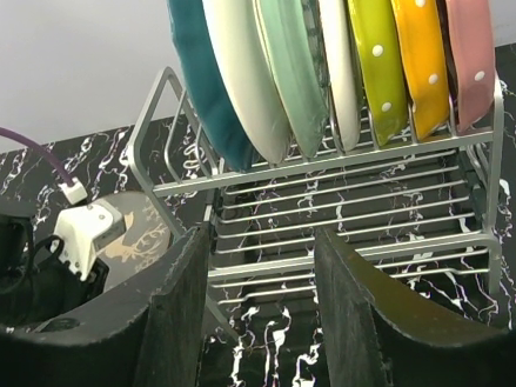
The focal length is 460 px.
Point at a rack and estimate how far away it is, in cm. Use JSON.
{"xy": [414, 204], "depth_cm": 56.6}
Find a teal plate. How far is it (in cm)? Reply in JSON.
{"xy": [205, 85], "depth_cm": 31.7}
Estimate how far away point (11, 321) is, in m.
0.400
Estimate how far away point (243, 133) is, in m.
0.362
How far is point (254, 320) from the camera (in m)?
0.528
